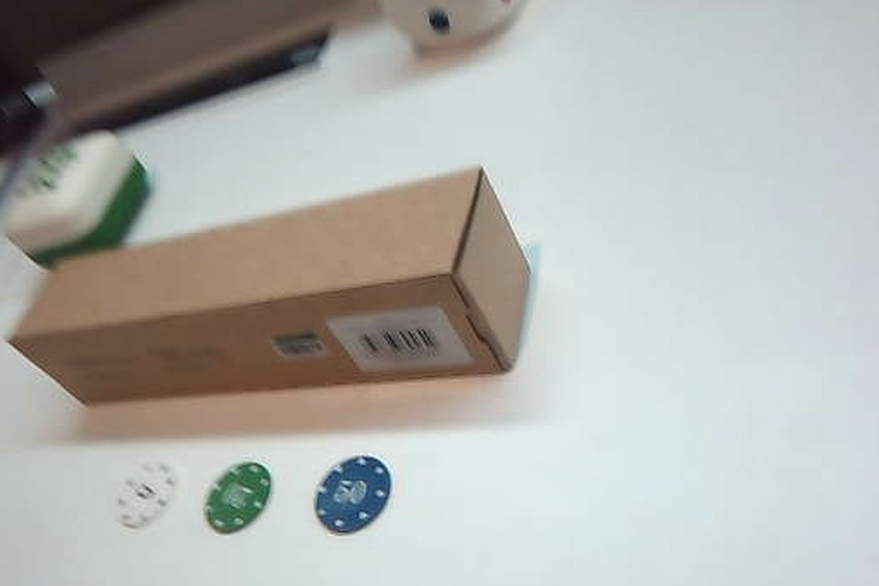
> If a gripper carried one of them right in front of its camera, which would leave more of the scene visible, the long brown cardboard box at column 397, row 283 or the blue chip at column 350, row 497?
The blue chip.
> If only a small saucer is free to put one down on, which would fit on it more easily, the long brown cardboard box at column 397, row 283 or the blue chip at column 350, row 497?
The blue chip.
